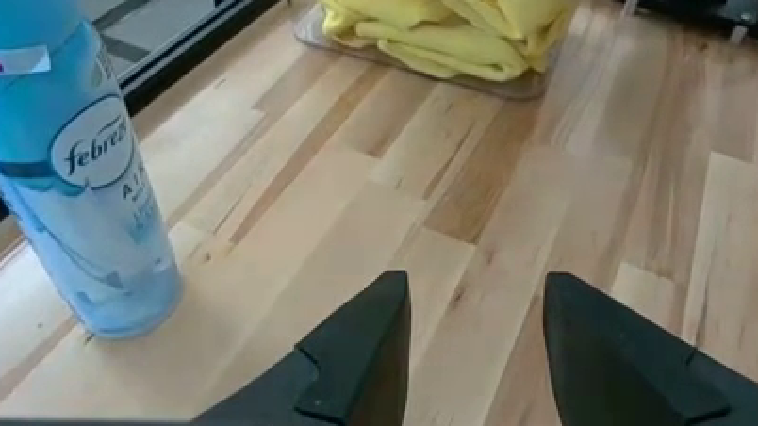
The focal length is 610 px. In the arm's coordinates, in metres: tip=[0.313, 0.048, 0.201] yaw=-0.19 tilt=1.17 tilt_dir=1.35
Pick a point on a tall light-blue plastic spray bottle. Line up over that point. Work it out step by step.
Tall light-blue plastic spray bottle: pixel (44, 117)
Spot straight below the gripper: below the image
Error right in the image: about -0.149 m
Error up in the image: about 0.117 m
Image right, in the arm's axes = (cos(yaw), sin(yaw)) = (cos(-0.19), sin(-0.19)) = (0.982, -0.189)
Image up, in the arm's axes = (-sin(yaw), cos(yaw)) = (0.189, 0.982)
Move = error right * image right + error up * image up = -0.149 * (0.982, -0.189) + 0.117 * (0.189, 0.982) = (-0.124, 0.143) m
New position = tip + move = (0.313, 0.048) + (-0.124, 0.143) = (0.189, 0.191) m
Distance to move = sqrt((-0.124)^2 + 0.143^2) = 0.189 m
Lined up already (within 0.02 m)? 0.189 >= 0.02, so no
